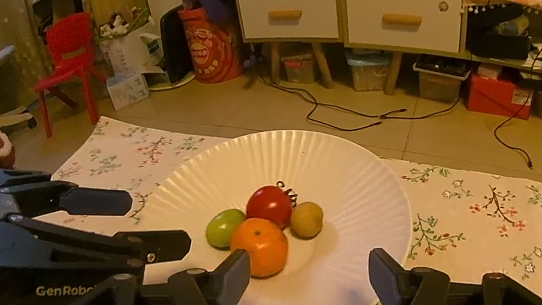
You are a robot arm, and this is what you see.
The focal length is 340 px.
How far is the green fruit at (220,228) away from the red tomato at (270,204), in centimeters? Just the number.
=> 4.3
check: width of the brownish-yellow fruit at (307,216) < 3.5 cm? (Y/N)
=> Y
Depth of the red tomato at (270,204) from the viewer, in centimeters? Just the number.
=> 25.5
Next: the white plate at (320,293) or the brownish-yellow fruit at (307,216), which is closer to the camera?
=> white plate
